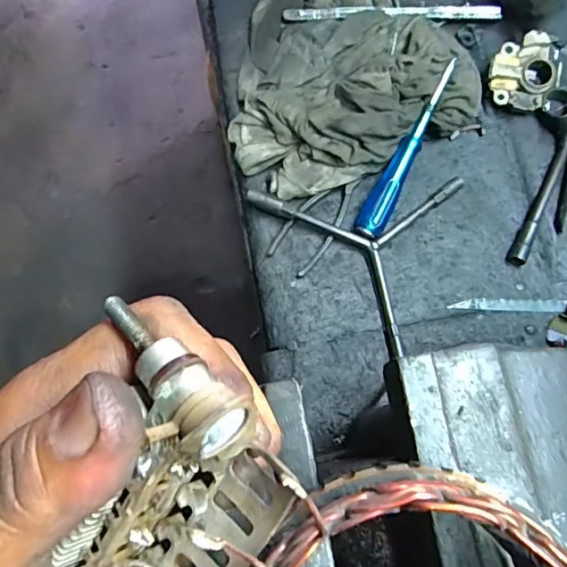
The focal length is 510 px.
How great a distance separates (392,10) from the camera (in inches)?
22.68

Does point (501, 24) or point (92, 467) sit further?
point (501, 24)

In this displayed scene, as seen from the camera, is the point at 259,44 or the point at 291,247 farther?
the point at 259,44

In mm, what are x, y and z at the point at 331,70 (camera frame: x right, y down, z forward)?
(54, -222, 558)

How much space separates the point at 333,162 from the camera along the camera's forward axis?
50.8cm

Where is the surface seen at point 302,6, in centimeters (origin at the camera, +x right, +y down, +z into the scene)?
(2.4, -30.2, 58.8)

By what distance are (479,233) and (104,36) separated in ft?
4.962

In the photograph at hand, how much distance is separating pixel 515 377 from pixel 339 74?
436mm

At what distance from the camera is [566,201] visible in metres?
0.503

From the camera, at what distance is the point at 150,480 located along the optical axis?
12.2 centimetres

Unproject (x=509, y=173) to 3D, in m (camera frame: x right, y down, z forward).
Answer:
(0.240, -0.113, 0.532)

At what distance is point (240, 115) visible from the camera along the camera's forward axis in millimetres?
546

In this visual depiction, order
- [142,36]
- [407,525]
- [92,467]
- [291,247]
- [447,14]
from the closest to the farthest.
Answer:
[92,467], [407,525], [291,247], [447,14], [142,36]

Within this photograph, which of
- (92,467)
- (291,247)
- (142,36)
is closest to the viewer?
(92,467)

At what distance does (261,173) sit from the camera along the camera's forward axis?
532mm

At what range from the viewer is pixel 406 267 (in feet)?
1.642

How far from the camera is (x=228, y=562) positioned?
14.7 cm

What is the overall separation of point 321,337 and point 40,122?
57.82 inches

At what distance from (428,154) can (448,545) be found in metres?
0.437

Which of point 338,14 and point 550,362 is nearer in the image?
point 550,362

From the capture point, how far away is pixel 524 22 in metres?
0.566

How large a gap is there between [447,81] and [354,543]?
0.429 meters

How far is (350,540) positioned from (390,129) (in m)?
0.366
